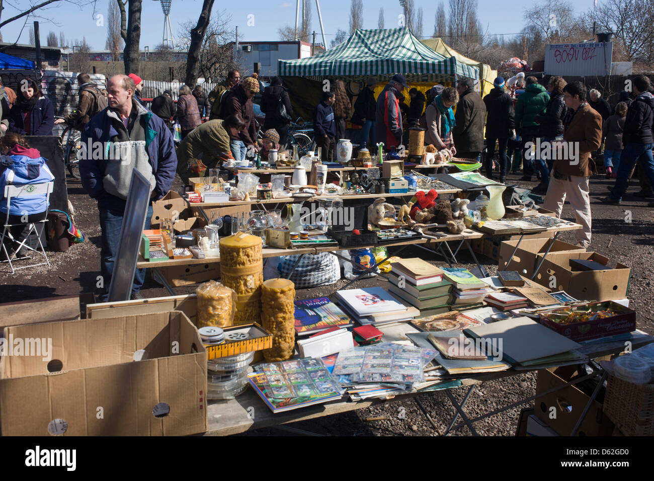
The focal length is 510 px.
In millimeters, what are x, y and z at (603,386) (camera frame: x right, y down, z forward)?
(1484, 783, 2719)

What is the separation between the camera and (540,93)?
9836 millimetres

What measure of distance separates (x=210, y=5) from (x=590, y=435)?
1502cm

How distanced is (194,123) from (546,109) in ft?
22.5

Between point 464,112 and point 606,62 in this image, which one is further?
point 606,62

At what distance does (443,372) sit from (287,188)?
395cm

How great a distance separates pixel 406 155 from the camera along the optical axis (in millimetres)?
7844

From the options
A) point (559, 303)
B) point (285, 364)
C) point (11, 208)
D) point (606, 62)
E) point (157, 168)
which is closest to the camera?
point (285, 364)

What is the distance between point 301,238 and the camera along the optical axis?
4.12 meters

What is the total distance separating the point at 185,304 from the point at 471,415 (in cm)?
197

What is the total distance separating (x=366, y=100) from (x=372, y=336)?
8.25m

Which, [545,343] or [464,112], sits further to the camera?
[464,112]

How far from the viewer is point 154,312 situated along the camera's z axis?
2352mm

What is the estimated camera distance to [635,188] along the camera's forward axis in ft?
36.0

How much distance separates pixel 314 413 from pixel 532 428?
1517mm

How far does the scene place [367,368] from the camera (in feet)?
7.62

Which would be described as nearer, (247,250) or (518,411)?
(247,250)

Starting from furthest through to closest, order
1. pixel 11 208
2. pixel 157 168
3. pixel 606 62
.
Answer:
pixel 606 62
pixel 11 208
pixel 157 168

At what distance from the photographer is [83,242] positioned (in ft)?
22.3

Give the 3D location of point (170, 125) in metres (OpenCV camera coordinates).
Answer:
(-3.99, -2.93, 12.95)

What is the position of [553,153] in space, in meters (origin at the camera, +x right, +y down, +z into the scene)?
(3.95, -1.51, 8.85)

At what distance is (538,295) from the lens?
10.7 feet

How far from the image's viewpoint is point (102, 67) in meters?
43.4
